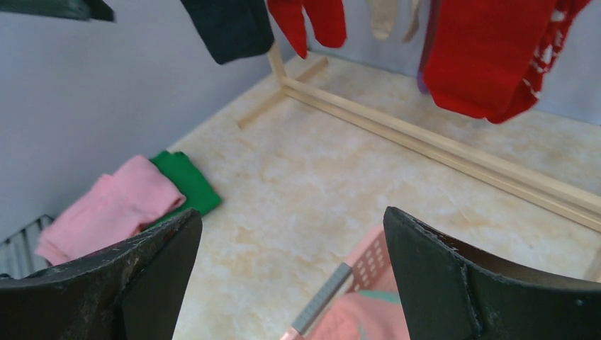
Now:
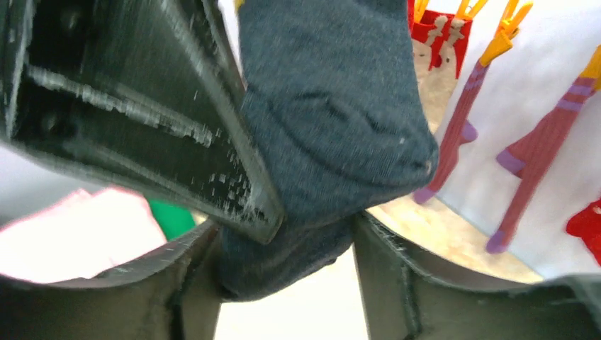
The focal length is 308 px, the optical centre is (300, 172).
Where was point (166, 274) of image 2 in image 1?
on the gripper
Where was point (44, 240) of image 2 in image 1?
[88, 215]
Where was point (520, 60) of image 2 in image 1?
out of view
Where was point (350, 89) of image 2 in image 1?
out of view
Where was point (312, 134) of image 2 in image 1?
out of view
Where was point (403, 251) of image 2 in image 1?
on the gripper
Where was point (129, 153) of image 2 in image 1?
out of view
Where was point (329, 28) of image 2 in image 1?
out of view
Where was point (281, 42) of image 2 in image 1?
out of view
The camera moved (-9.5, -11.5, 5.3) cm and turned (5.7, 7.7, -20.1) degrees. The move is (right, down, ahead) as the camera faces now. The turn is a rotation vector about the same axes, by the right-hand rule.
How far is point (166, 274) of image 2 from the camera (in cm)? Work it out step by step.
In image 1: it moves with the camera, so can't triangulate
Depth: about 7.8 cm
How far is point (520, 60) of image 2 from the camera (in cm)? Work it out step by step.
In image 1: out of view, so can't triangulate
Depth: about 46.0 cm
